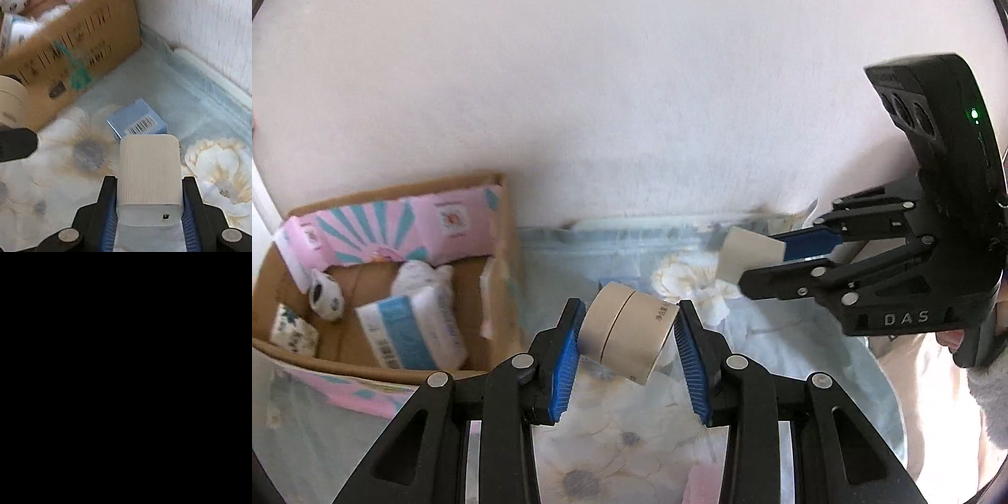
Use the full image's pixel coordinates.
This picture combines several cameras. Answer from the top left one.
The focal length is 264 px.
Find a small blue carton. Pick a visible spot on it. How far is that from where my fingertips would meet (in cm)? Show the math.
Where the fingertips would meet: at (148, 187), depth ≈ 12.9 cm
Small blue carton: at (136, 122), depth ≈ 20.6 cm
Ahead = object depth - fingertip depth = 20.6 - 12.9 = 7.7 cm
Right of the fingertips ≈ -0.8 cm
Down from the fingertips ≈ -3.0 cm
Straight-line distance = √(ahead² + right² + down²) = √(7.7² + (-0.8)² + (-3.0)²) = 8.3 cm
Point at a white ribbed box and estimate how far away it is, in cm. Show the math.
Pixel: (150, 176)
Opposite edges: (117, 182), (181, 182)
Size in pixels = 181 - 117 = 64 px
Physical size ≈ 2.5 cm
Distance = focal length · physical size / size in pixels = 264 · 2.5 / 64 = 10.3 cm
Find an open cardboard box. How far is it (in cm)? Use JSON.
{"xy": [44, 31], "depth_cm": 18.5}
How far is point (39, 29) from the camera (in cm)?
18.3
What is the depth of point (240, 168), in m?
0.21
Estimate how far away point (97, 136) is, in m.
0.24
